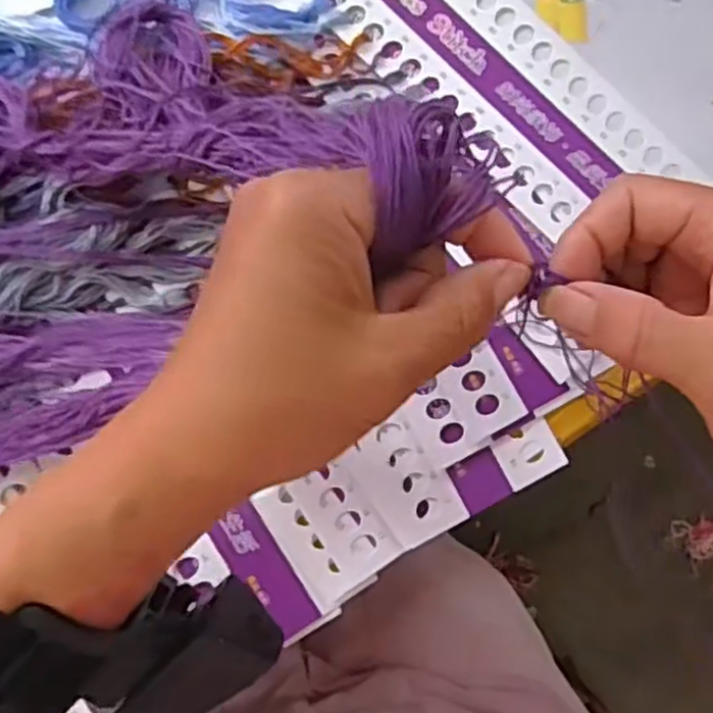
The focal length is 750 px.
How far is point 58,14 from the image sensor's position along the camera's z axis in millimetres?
419

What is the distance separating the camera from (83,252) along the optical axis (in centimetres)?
38.3

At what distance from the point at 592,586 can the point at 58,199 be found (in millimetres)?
880

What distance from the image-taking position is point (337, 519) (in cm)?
35.9

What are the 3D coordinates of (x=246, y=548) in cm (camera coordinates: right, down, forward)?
(-4.7, 9.1, 36.4)

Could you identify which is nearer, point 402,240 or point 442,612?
point 402,240

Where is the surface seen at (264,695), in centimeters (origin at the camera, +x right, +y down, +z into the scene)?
(-4.8, 19.5, 43.8)

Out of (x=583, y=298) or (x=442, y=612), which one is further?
(x=442, y=612)

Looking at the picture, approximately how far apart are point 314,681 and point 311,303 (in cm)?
31.1

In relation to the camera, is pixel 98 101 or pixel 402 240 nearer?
pixel 402 240

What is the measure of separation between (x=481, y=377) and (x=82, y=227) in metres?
0.20

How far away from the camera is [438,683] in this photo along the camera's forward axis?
0.43 metres

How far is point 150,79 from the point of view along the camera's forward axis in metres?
0.38

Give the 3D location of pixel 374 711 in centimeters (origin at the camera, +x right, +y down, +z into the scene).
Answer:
(1.3, 19.5, 40.8)

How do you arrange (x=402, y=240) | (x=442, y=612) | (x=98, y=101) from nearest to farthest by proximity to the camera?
(x=402, y=240), (x=98, y=101), (x=442, y=612)

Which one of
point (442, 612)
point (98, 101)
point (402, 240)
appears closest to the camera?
point (402, 240)

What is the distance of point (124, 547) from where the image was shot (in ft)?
0.71

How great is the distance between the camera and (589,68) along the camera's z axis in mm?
388

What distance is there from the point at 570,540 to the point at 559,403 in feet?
2.39

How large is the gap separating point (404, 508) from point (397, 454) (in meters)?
0.03

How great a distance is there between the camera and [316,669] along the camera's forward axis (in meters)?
0.44

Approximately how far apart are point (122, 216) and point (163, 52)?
3.33 inches

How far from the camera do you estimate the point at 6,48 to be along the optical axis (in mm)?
414
